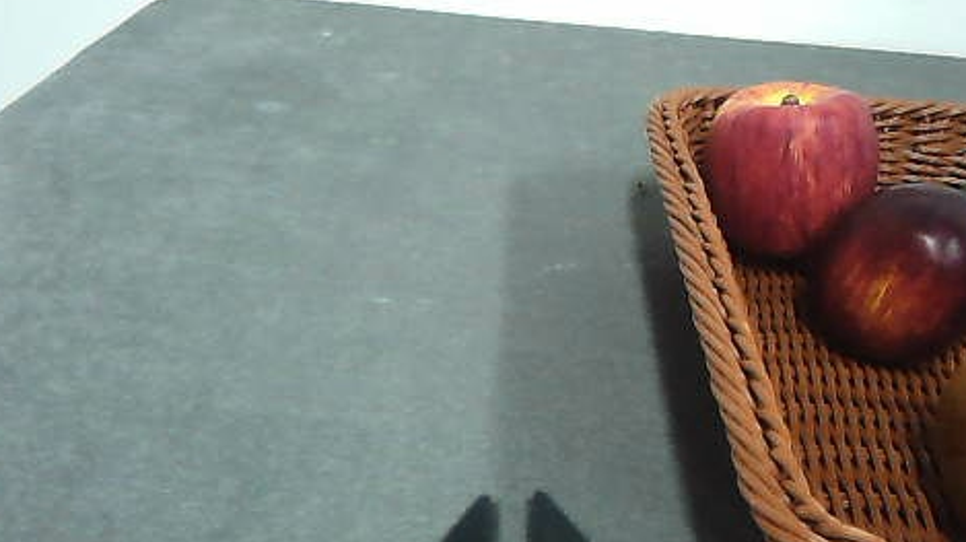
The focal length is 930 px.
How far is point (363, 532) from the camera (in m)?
0.270
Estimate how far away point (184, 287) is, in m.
0.370
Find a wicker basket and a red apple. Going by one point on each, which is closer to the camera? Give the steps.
Wicker basket: pixel (824, 429), depth ≈ 31.1 cm
Red apple: pixel (789, 163), depth ≈ 36.4 cm
Depths: 31.1 < 36.4
Answer: wicker basket
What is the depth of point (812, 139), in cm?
36.2
